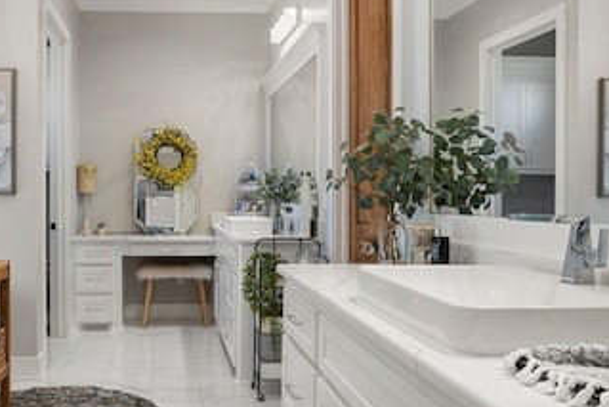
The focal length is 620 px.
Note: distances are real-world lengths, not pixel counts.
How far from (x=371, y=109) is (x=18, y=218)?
220cm

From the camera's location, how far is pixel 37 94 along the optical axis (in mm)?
3634

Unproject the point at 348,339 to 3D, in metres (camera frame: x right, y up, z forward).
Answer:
(0.09, -0.30, 1.42)

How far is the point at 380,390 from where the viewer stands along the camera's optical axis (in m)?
1.21

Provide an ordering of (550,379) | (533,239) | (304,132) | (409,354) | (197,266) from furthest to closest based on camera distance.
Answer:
(197,266), (304,132), (533,239), (409,354), (550,379)

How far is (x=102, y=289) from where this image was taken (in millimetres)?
4857

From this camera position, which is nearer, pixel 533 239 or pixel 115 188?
pixel 533 239

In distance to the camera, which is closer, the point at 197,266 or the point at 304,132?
the point at 304,132

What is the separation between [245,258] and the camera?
12.3 feet

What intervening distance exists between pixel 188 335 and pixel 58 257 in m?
1.23

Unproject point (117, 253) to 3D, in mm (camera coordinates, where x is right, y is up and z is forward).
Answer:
(-1532, -407, 4890)

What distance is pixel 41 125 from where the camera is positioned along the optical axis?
3689 mm

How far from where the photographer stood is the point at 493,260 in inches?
75.6

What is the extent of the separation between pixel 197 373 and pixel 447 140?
2.50m

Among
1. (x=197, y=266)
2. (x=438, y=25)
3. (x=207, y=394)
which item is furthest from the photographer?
(x=197, y=266)

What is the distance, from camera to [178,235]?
5.25 metres

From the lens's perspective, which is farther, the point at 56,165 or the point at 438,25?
the point at 56,165

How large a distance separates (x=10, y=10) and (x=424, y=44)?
2621 mm

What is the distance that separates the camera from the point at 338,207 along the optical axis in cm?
354

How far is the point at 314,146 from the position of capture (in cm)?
403

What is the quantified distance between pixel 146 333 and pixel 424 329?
13.8 feet

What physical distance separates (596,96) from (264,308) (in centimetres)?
231

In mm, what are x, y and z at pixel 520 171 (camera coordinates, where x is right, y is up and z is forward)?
(564, 84, 1819)
